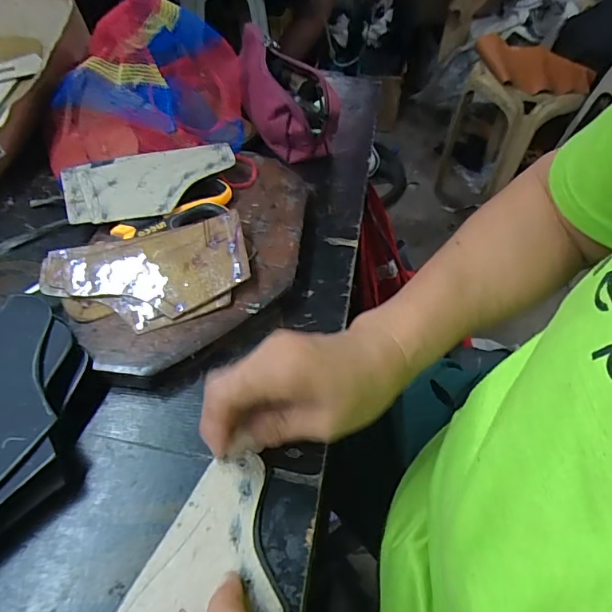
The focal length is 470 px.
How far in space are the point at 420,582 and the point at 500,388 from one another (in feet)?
0.430

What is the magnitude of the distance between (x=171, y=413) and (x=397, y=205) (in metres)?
1.434

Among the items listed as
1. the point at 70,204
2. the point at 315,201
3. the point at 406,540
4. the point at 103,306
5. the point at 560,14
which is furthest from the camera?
the point at 560,14

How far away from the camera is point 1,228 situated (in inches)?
16.99

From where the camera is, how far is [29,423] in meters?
0.273

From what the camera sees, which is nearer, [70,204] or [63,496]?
[63,496]

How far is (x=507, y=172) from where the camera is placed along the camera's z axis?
137.4cm

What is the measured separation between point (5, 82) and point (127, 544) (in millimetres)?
501

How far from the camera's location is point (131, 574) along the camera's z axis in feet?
0.845

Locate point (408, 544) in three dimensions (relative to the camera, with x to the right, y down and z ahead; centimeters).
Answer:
(6.8, 15.8, 30.8)

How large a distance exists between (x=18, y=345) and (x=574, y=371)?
319mm

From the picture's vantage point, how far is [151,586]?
250 mm

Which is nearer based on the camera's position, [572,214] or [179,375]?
[572,214]

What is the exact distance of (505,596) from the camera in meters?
0.207

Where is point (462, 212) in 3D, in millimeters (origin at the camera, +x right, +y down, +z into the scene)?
(550, -331, 1639)

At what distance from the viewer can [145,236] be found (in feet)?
1.251

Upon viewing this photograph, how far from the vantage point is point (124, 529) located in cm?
27.2

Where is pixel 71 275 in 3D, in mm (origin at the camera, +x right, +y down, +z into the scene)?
(-179, -23, 355)

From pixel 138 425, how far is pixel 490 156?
1.613 metres

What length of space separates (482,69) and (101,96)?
1.116 m

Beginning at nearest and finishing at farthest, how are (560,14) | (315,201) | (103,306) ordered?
1. (103,306)
2. (315,201)
3. (560,14)

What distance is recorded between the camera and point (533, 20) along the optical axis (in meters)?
1.534

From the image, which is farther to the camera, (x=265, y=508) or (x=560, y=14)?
(x=560, y=14)
